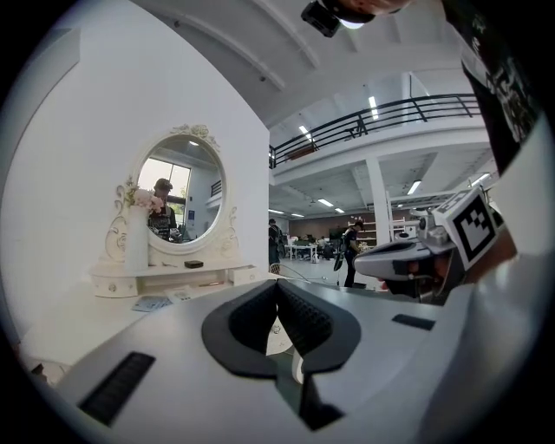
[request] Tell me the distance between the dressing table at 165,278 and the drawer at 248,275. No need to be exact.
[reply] 38 centimeters
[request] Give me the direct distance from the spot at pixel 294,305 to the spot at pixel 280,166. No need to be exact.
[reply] 367 centimeters
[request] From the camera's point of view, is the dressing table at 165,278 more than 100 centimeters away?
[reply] no
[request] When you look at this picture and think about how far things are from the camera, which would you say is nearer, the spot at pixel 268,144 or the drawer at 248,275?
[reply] the drawer at 248,275
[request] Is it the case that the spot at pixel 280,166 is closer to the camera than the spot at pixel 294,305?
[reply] no
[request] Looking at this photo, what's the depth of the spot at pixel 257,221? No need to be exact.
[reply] 94 centimeters
